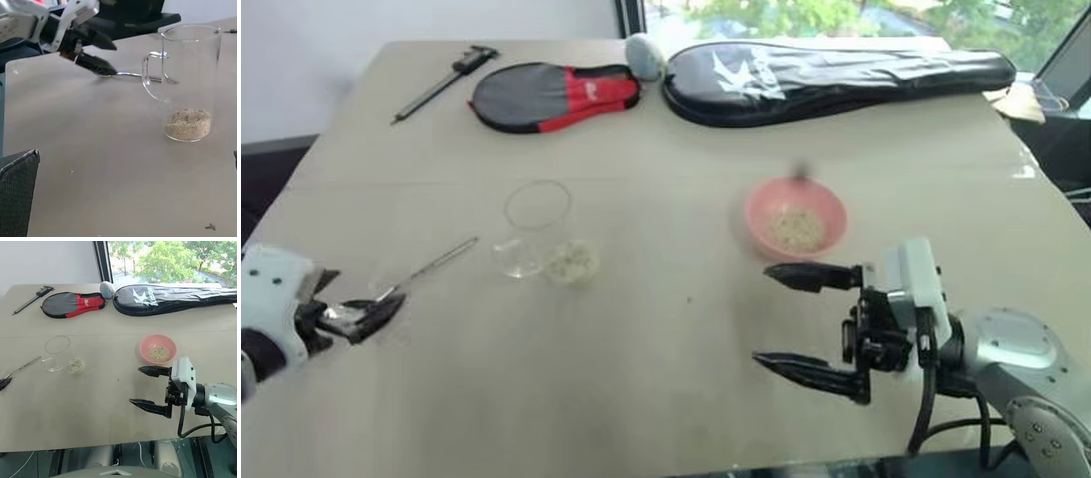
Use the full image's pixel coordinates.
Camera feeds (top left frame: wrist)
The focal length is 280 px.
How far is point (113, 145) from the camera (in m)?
0.337
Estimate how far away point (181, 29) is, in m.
0.310
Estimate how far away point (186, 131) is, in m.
0.329
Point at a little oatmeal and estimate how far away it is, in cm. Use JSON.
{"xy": [189, 123], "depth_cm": 32.7}
